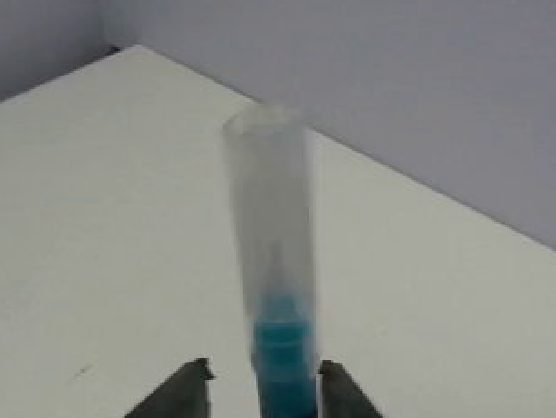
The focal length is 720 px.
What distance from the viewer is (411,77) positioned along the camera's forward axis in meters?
0.48

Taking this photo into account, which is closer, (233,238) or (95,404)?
(95,404)

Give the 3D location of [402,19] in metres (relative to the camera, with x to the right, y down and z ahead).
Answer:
(0.079, -0.119, 0.464)

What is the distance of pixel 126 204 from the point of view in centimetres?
50.2

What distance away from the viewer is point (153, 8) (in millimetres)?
666

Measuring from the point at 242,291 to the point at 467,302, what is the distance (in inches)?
5.26

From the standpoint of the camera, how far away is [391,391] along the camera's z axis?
36.5 cm

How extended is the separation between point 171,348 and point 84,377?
49 mm

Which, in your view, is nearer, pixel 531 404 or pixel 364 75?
pixel 531 404

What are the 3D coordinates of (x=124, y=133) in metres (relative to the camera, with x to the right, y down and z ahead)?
(-0.121, -0.059, 0.578)

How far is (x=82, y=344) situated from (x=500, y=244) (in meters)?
0.27

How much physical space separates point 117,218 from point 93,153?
0.09 metres

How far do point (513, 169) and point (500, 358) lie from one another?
0.13 metres

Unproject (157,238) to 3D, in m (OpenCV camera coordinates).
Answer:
(-0.079, 0.020, 0.471)

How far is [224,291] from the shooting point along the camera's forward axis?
428 mm

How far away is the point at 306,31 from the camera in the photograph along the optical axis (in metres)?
0.53

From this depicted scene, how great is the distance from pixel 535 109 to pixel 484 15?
0.06m

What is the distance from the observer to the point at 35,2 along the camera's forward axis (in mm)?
674

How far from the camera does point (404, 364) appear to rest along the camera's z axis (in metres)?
0.38

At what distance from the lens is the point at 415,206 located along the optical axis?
0.49 meters

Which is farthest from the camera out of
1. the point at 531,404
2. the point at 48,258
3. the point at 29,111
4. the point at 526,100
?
the point at 29,111

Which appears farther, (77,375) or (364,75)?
(364,75)

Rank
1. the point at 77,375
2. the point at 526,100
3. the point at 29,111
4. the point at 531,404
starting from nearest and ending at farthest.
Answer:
the point at 531,404, the point at 77,375, the point at 526,100, the point at 29,111
